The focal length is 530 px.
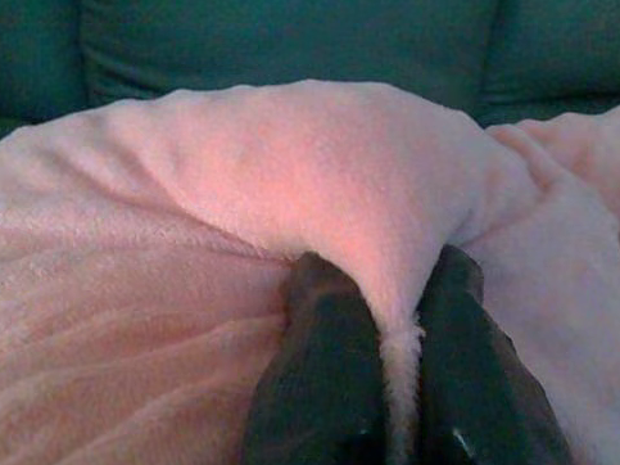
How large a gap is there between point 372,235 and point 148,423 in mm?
41

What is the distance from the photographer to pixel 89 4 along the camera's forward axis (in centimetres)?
54.7

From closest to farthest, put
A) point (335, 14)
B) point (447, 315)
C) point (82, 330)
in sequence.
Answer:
1. point (447, 315)
2. point (82, 330)
3. point (335, 14)

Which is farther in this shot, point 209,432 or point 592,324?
point 592,324

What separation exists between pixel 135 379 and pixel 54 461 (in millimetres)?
15

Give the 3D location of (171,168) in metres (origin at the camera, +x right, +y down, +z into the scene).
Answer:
(-0.030, -0.014, 0.114)

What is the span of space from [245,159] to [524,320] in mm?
62

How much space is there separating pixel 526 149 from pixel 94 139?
0.117 metres

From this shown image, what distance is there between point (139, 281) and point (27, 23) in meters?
0.590

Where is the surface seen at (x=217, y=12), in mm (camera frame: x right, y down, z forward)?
(-93, -225, 545)

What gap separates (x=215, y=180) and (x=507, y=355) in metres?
0.066

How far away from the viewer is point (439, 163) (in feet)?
0.310

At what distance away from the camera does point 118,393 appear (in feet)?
0.255

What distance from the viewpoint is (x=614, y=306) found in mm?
102

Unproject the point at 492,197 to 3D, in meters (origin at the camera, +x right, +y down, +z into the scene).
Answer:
(0.039, -0.008, 0.111)

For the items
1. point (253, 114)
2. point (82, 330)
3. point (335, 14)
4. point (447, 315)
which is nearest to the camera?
point (447, 315)

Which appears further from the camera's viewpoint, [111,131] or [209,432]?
[111,131]

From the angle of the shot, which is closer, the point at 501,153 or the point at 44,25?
the point at 501,153

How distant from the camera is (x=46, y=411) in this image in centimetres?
7.4

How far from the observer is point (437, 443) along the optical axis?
0.188ft

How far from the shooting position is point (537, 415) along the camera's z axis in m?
0.058

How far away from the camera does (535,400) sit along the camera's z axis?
0.060 m

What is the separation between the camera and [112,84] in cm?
57.9
